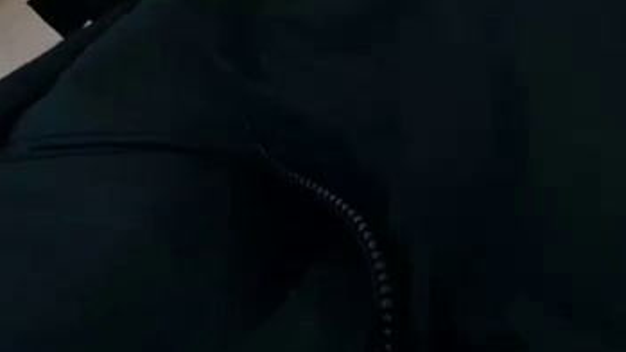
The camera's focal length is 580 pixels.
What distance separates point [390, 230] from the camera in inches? 3.8
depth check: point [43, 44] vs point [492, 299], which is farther point [43, 44]
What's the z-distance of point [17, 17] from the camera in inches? 14.1
